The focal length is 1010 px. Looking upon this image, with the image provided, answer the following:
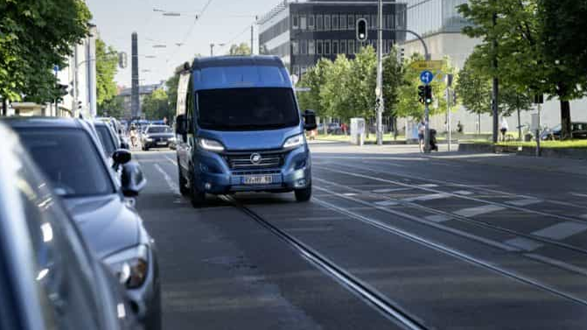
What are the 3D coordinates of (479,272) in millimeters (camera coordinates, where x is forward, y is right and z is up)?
(8733, 1613, -932)

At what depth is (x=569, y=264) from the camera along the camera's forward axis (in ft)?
30.2

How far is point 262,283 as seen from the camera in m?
8.34

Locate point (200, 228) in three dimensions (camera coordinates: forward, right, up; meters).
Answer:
(13.20, -1.21, -0.84)

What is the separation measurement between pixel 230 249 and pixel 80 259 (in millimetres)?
9387

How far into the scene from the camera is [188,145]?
57.5 feet

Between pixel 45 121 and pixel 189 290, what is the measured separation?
2.59m

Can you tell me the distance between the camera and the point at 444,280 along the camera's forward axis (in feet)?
27.2

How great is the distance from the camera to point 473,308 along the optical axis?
22.7 ft

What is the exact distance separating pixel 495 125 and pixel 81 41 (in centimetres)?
2116

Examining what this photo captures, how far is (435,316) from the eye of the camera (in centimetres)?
668

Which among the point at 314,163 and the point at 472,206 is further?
the point at 314,163

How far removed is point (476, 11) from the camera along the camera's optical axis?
44.2 metres

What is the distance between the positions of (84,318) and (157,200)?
1760cm

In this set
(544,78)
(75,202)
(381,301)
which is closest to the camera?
(75,202)

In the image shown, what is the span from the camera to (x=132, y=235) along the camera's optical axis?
4755 mm

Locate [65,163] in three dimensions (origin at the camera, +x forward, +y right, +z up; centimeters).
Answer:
(606, -137, 1)

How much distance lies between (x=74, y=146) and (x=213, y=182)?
10102mm

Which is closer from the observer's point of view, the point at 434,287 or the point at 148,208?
the point at 434,287

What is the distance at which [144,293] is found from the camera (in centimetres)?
433

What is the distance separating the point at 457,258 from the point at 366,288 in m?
1.98

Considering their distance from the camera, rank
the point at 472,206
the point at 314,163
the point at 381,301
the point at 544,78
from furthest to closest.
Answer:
1. the point at 544,78
2. the point at 314,163
3. the point at 472,206
4. the point at 381,301

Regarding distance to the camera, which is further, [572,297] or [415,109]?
[415,109]
